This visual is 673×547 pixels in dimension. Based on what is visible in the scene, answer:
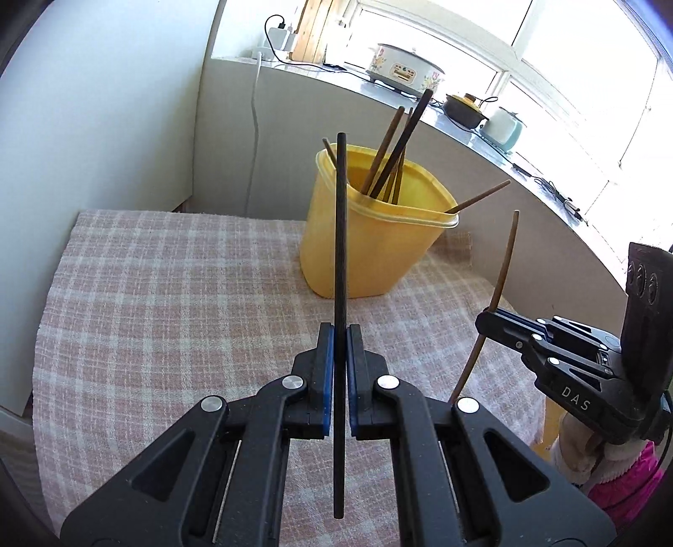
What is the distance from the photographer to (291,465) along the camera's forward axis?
0.173 meters

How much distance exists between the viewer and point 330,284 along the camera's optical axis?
0.946ft

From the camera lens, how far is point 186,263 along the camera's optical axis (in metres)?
0.255

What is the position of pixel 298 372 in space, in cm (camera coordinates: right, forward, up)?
(-1.3, 8.7, -3.6)

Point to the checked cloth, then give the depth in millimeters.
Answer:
[168, 294], 224 millimeters

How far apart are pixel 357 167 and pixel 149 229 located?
0.865 ft

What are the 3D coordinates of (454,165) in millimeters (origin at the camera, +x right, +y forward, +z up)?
(181, 346, 161)

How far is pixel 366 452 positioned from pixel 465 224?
0.369 m

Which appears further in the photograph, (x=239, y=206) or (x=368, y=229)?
(x=239, y=206)

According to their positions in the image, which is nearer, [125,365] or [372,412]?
[372,412]

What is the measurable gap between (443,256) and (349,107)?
0.303m

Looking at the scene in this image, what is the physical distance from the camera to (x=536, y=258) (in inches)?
14.55

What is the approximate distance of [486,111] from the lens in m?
0.766

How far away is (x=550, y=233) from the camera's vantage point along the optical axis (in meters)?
0.332

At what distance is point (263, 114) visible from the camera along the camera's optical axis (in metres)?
0.392

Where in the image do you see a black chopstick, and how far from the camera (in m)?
(340, 235), 0.119 m

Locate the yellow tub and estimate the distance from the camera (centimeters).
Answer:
(370, 252), 26.4 centimeters

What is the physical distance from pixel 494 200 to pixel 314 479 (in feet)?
1.437

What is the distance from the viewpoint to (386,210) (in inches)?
8.59

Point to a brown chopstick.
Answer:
(502, 269)
